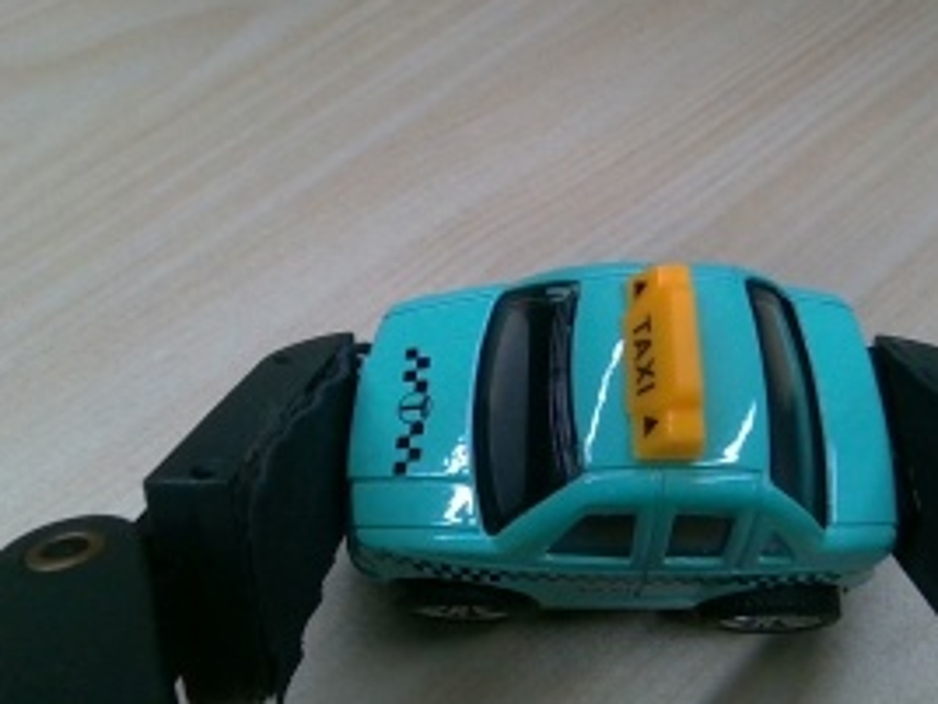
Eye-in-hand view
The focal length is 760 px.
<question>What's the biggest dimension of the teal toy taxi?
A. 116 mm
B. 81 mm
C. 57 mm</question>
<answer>C. 57 mm</answer>
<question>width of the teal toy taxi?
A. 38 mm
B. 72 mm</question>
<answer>A. 38 mm</answer>
